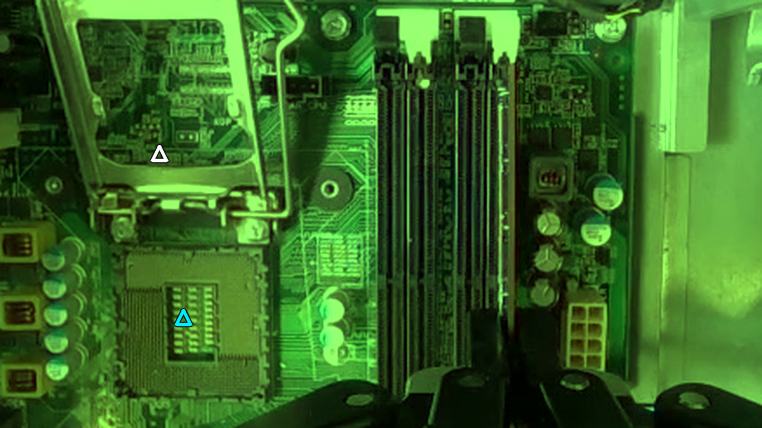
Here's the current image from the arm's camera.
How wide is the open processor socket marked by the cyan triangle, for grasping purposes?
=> Around 1.6 in across.
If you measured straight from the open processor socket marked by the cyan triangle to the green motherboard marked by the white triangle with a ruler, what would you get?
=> 1.8 in or so.
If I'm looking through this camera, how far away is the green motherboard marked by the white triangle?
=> Its depth is about 7.2 in.
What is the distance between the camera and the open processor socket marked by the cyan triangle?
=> I'd estimate 7.3 in.
